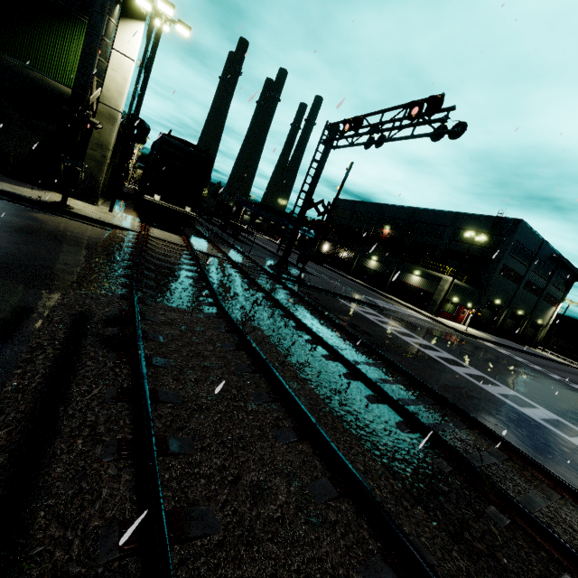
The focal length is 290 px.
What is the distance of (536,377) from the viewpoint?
1950 cm

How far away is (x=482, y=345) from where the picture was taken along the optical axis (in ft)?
85.0

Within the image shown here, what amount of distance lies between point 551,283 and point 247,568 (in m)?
60.0

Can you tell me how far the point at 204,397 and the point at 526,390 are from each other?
1616cm

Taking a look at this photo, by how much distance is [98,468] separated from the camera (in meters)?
2.44

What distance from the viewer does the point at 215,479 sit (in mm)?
2787

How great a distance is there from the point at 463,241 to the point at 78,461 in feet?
158

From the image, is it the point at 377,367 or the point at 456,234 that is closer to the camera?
the point at 377,367

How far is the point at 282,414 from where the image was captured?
166 inches

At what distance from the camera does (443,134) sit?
10.9 metres

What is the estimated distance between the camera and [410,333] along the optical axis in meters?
16.7

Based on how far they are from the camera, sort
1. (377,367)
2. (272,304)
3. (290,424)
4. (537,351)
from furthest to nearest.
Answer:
(537,351) → (272,304) → (377,367) → (290,424)

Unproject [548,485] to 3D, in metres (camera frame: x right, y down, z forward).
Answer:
(4.48, 3.39, 4.98)

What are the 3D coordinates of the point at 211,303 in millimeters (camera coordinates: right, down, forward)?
(-2048, 395, 7664)

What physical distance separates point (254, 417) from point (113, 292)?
429cm

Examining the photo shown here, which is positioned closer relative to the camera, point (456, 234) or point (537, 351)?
point (456, 234)

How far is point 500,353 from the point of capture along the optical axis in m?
25.2

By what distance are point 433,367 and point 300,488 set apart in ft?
32.1

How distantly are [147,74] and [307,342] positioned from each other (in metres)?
15.5

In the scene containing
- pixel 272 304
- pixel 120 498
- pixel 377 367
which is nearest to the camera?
pixel 120 498

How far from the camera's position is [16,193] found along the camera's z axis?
10898 mm

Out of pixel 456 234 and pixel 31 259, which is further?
pixel 456 234

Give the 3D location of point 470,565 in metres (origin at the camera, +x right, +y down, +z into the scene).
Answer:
(1.90, 2.91, 3.04)
